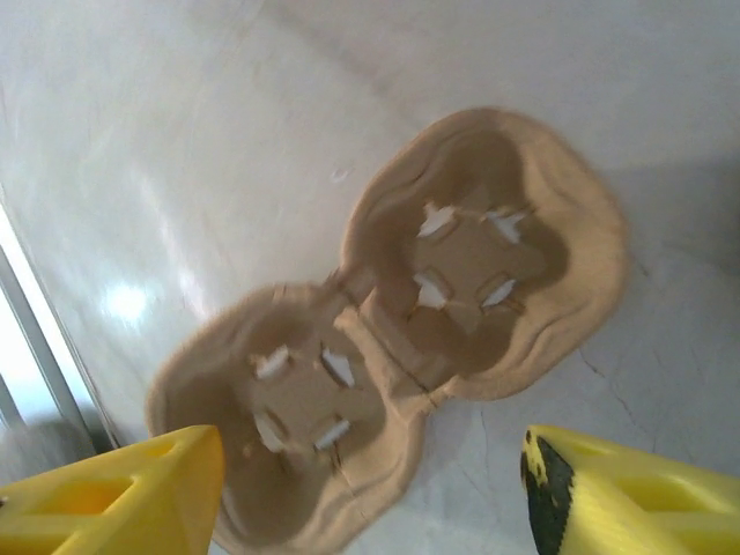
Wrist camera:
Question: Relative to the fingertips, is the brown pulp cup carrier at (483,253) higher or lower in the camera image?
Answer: higher

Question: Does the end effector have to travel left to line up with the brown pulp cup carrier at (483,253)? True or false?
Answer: false

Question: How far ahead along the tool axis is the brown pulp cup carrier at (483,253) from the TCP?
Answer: approx. 0.140 m

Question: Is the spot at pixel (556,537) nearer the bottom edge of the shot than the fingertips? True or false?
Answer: true

